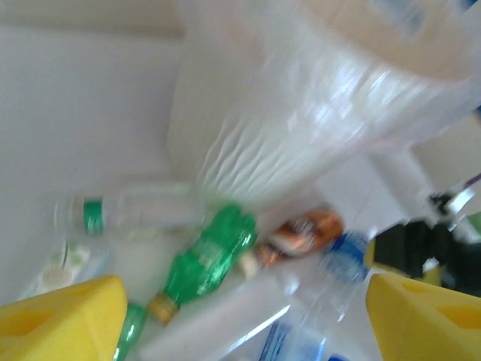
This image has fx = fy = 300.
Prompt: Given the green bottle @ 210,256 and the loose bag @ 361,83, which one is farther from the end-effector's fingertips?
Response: green bottle

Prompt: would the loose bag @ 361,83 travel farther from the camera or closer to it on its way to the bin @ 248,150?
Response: farther

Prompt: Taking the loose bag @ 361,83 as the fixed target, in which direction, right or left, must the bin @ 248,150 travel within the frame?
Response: right

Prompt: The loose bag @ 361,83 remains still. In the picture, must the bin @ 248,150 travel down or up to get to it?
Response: up

